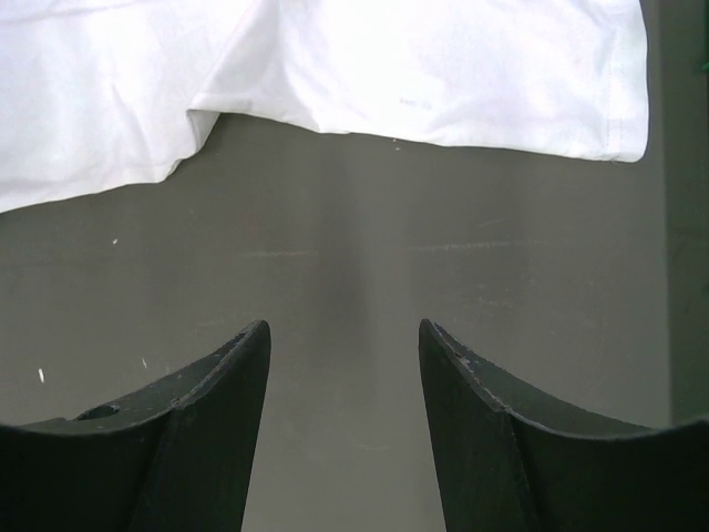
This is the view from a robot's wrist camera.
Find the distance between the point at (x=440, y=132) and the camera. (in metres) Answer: Its depth is about 0.240 m.
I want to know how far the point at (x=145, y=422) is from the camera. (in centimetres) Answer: 6.5 cm, roughly.
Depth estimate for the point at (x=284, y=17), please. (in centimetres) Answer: Looks like 22.9 cm.
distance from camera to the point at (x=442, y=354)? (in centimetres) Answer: The depth is 11.2 cm.
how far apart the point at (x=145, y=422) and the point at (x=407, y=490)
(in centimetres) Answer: About 22.2 cm apart.
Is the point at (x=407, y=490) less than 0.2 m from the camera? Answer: No
